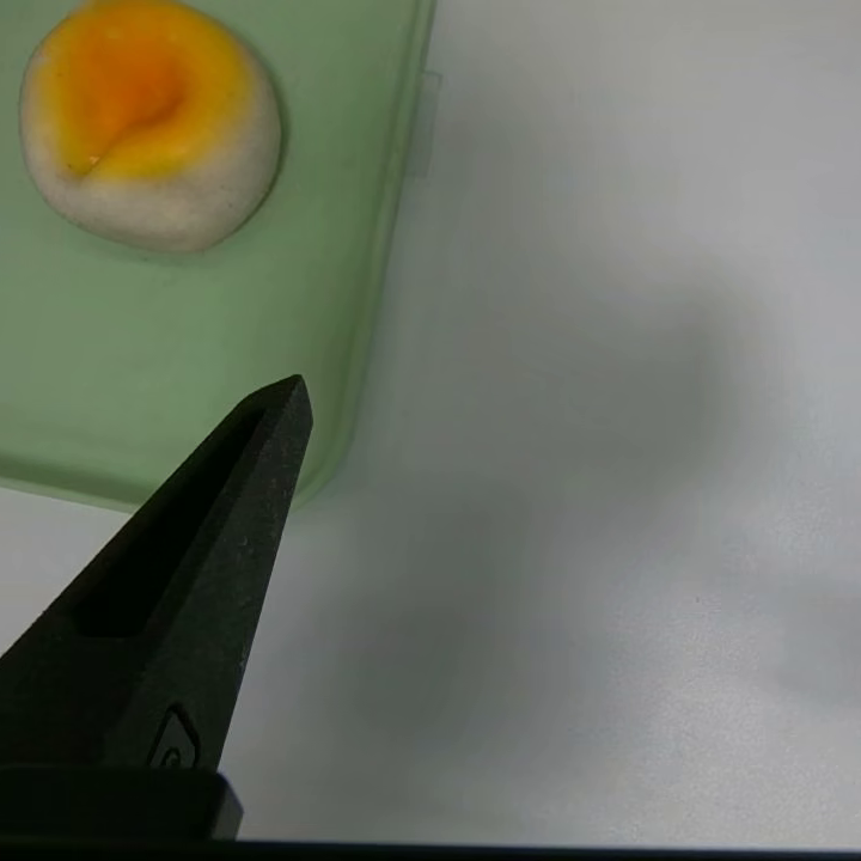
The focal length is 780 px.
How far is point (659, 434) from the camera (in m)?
0.218
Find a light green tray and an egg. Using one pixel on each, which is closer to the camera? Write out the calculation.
Light green tray: at (0, 350), depth ≈ 23.1 cm
Egg: at (150, 111), depth ≈ 19.7 cm
Compare the depths: 19.7 < 23.1
Closer to the camera: egg
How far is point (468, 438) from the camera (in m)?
0.222
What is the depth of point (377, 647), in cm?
22.2
